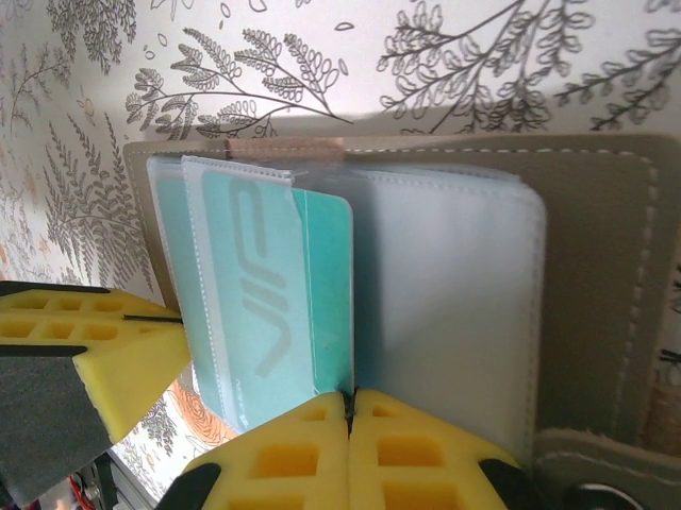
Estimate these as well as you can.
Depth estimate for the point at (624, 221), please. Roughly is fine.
6 centimetres.
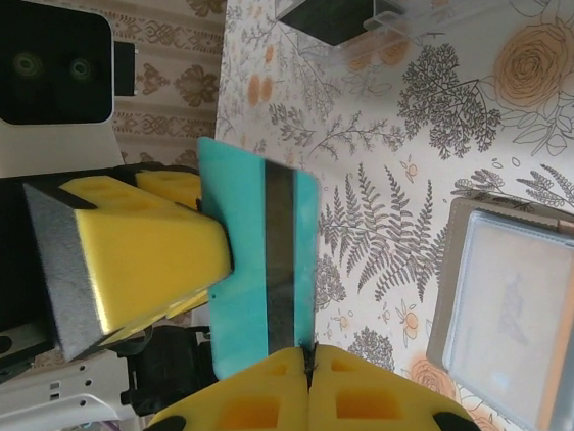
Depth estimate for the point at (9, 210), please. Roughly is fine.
12 centimetres.
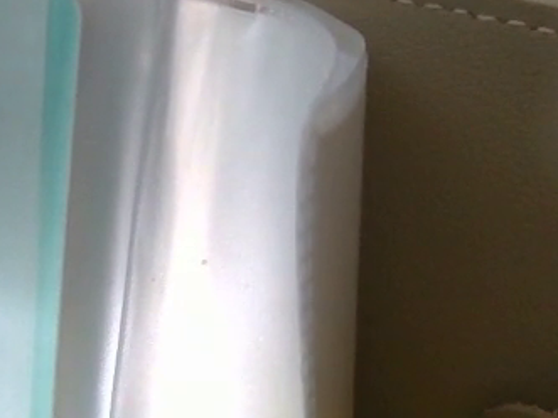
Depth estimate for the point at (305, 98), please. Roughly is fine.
8 centimetres.
